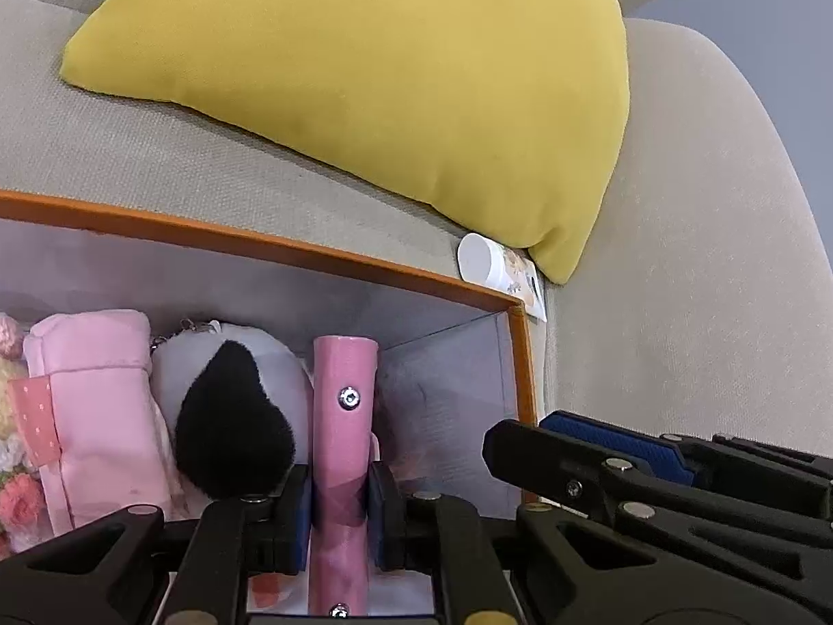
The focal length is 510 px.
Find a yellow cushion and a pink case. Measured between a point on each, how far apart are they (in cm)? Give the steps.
Yellow cushion: at (436, 49), depth: about 25.5 cm
Pink case: at (345, 361), depth: about 13.3 cm
Offset across the image: about 18.7 cm
Depth offset = 25.5 - 13.3 = 12.2 cm
Distance = sqrt(offset across the image^2 + depth offset^2) = sqrt(18.7^2 + 12.2^2) = 22.3 cm
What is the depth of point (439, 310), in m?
0.18
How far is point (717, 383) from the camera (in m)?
0.34
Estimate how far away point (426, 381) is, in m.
0.21
